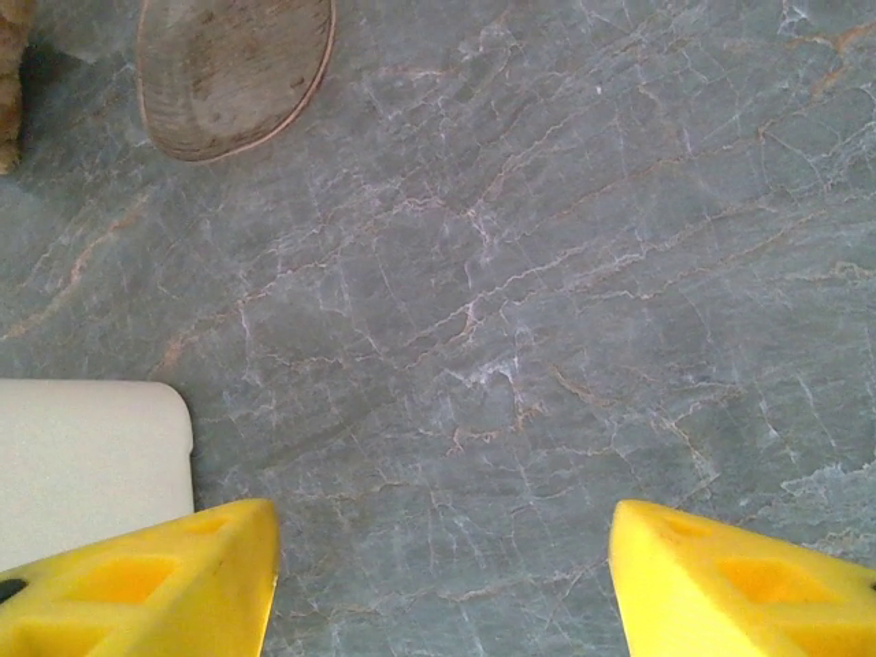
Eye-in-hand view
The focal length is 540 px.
Gripper-to-loose plate @ (233, 69) alignment offset, please. (Unit: cm) Roughly is fine.
Answer:
To face the loose plate @ (233, 69) head-on, the hand should translate 13 centimeters to the left and 7 centimeters up.
if the hand moves 60 centimeters straight ahead, does it still fall short of the loose plate @ (233, 69)
Reply YES or NO.
Answer:
NO
How far does the hand have to reach forward to get level with the plastic bin @ (82, 466)? (Unit: cm) Roughly is fine.
Answer:
The gripper's remaining advance to be level with the plastic bin @ (82, 466) is 12 centimeters.
How far to the left or right of where the gripper is pointing is the plastic bin @ (82, 466)? (Unit: cm) Roughly is fine.
Answer:
The horizontal offset in the image from the tool tip to the plastic bin @ (82, 466) is 17 centimeters to the left.
